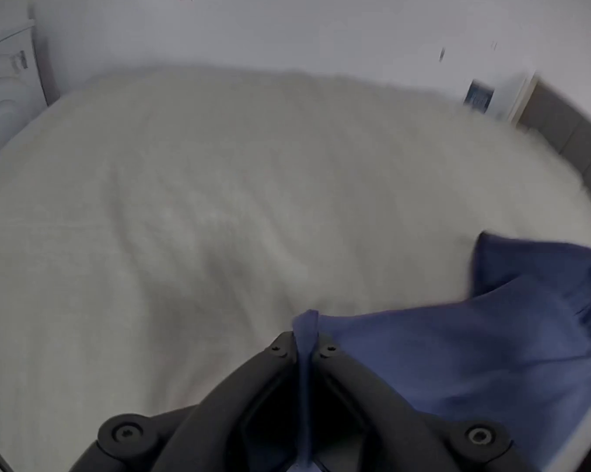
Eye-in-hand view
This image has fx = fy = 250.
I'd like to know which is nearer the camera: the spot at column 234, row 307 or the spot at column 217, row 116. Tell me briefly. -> Should be the spot at column 234, row 307.
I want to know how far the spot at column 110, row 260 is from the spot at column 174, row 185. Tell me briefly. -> approx 12.1 cm
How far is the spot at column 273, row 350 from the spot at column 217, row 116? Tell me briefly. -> It's about 43.3 cm.
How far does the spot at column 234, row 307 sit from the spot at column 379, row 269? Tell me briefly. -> Approximately 14.9 cm.
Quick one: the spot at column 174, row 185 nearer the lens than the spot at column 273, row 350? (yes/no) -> No.
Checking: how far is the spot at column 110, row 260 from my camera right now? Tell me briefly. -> Somewhere near 20.6 cm.
